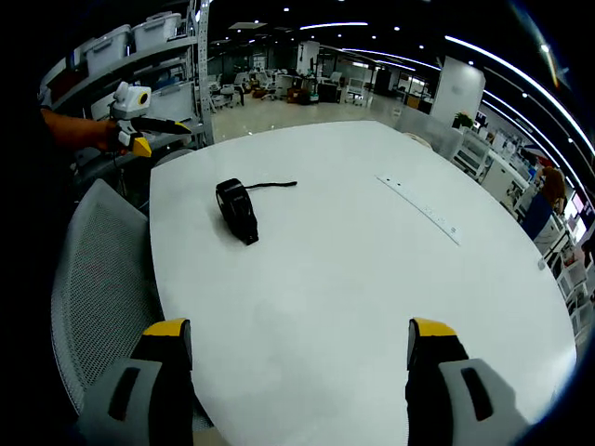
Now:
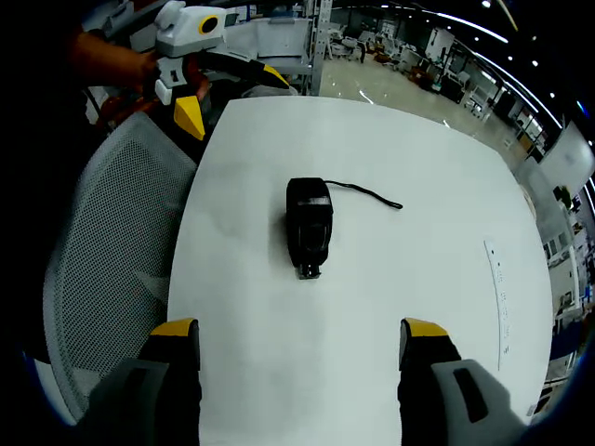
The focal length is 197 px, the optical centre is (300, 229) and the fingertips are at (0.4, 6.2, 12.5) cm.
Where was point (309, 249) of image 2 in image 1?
[242, 215]
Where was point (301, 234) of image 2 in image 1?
[233, 206]
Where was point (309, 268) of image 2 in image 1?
[249, 234]
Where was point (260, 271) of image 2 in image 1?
[217, 252]
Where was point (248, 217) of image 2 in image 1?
[196, 225]
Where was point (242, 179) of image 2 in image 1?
[182, 203]
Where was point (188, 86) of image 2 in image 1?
[138, 133]
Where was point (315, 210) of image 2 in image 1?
[236, 190]
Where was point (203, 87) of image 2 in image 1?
[144, 137]
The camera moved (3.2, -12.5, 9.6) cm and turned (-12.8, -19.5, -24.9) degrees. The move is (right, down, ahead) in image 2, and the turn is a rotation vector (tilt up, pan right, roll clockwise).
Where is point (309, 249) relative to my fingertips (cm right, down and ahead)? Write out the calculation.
In image 1: (242, 215)
Lens distortion: small
With the camera's turn undone = (242, 215) rotated by (12.8, 19.5, 24.9) degrees = (329, 162)
Shift in y = 162 - 249 = -87 px
Pixels from centre = 162 - 229 = -67 px
Depth = (focal length × move down - pixels from centre × move ahead) / shift = (197 × (-12.5) - (-67) × 9.6) / (-87) = (-2462.5 - (-643.2)) / (-87) = -1819.3 / (-87) = 20.9 cm
Right of the camera = (x - centre x) × depth / focal length = (309 - 300) × 20.9 / 197 = 1.0 cm
Down from the camera = (y - centre y) × depth / focal length = (249 - 229) × 20.9 / 197 = 2.1 cm
Offset = (right, down, depth) - fingertips = (1.0, 2.1, 20.9) - (0.4, 6.2, 12.5) = (0.6, -4.1, 8.4) cm
Between the fingers? no
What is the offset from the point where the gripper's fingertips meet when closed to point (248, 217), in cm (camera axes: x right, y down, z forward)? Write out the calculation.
In image 1: (196, 225)
Lens distortion: too large to triangulate
Depth ≈ 26.9 cm
Right of the camera ≈ -7.3 cm
Down from the camera ≈ -1.6 cm
Offset = (right, down, depth) - fingertips = (-7.3, -1.6, 26.9) - (0.4, 6.2, 12.5) = (-7.7, -7.8, 14.4) cm
Between the fingers? no
